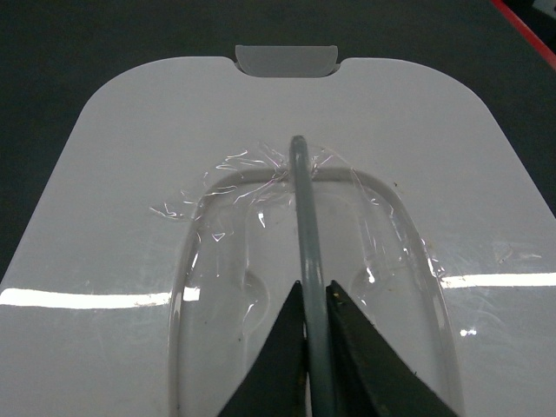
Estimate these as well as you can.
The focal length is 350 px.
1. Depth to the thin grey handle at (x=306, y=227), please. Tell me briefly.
9.2 centimetres from the camera.
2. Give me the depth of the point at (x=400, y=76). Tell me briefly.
Looks like 20.4 centimetres.
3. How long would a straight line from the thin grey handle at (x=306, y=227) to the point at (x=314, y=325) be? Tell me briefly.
~2.5 centimetres
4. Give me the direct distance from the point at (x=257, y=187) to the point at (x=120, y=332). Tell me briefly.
Around 7.7 centimetres.
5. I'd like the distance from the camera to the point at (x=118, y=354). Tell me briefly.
11.0 centimetres, roughly.
